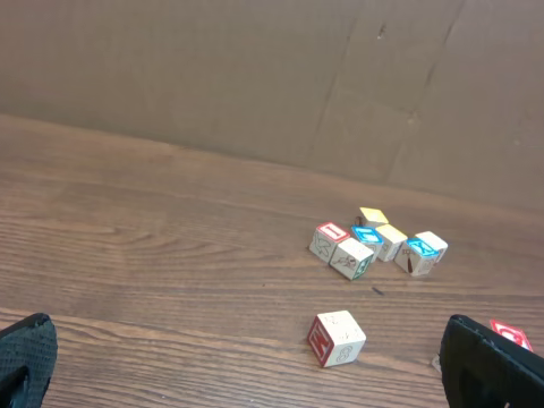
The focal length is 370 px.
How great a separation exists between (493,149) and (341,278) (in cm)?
43.3

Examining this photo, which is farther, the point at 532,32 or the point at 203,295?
the point at 532,32

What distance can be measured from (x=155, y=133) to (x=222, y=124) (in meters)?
0.112

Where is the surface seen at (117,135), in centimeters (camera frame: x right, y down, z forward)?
(-24.8, -10.9, 56.9)

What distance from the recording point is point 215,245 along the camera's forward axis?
0.390 metres

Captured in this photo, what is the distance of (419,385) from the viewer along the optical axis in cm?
30.1

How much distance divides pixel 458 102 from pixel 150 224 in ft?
1.685

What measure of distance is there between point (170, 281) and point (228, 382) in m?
0.108

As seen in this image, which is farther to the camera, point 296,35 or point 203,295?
point 296,35

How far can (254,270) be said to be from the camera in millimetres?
371

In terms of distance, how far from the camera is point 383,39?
54.9 centimetres

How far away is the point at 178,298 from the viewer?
31.2cm

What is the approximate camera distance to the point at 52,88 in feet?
1.792

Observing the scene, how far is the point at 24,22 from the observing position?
499 mm

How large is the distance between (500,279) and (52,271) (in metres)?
0.502

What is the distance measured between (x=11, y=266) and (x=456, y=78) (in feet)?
2.073

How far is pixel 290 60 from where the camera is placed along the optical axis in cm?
55.2

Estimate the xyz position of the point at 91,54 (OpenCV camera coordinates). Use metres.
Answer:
(-0.270, -0.222, 0.526)

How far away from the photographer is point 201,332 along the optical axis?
288 millimetres

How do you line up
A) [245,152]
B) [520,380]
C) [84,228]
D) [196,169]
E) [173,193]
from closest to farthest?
[520,380]
[84,228]
[173,193]
[196,169]
[245,152]

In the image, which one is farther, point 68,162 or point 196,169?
point 196,169

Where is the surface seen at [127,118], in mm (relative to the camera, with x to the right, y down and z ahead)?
(-234, -138, 577)

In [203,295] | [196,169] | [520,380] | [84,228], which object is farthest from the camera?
[196,169]
